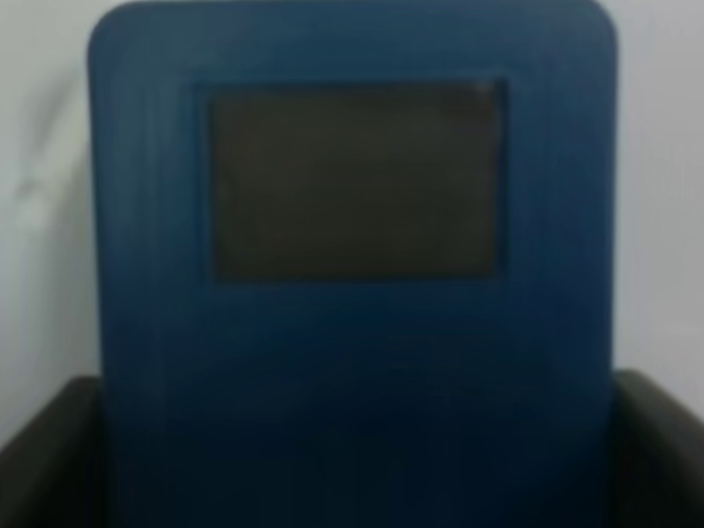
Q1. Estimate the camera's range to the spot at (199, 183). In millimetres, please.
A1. Its depth is about 95 mm.

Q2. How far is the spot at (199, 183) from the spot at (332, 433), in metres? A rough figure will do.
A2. Around 0.03 m.

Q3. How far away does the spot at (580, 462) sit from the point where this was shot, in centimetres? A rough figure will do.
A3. Roughly 10 cm.

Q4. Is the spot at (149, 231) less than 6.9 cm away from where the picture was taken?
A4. No.

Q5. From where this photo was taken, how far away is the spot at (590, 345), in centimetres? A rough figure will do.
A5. It's about 10 cm away.

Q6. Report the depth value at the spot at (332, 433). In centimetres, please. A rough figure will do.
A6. 10 cm from the camera.

